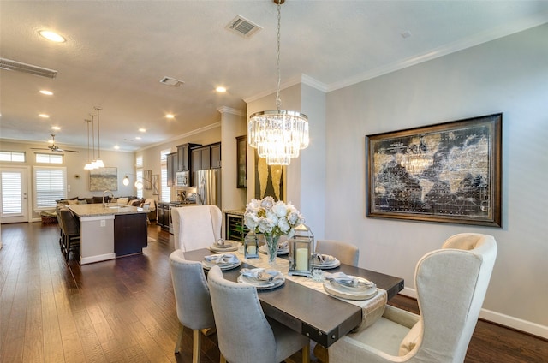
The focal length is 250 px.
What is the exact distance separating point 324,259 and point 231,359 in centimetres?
100

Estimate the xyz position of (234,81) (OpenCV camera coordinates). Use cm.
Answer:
(-60, -150, 373)

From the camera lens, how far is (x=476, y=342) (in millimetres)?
2275

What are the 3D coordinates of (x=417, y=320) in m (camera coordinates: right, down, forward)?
(0.93, 0.90, 1.61)

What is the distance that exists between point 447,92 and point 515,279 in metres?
2.06

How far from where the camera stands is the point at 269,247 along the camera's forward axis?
2.00 m

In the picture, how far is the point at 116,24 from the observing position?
2.38 metres

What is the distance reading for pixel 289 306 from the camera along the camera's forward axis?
4.45 ft

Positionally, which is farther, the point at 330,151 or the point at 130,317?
the point at 330,151

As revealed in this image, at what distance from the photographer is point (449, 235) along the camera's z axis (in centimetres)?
282

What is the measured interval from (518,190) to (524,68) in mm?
1189

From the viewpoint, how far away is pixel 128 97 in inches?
171

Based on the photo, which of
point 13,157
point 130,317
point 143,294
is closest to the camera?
point 130,317

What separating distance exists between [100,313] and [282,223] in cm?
251

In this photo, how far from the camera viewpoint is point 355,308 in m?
1.34

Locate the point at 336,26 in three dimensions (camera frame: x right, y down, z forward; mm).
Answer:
(610, -1505, 2410)

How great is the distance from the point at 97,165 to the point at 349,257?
249 inches

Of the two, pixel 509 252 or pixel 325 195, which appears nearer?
pixel 509 252

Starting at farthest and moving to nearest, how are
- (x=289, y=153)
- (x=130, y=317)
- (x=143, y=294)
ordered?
1. (x=143, y=294)
2. (x=130, y=317)
3. (x=289, y=153)

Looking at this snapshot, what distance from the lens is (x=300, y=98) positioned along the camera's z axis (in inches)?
140

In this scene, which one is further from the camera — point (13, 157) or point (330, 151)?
point (13, 157)

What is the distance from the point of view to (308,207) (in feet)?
12.0

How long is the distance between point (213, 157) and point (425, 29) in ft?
15.1
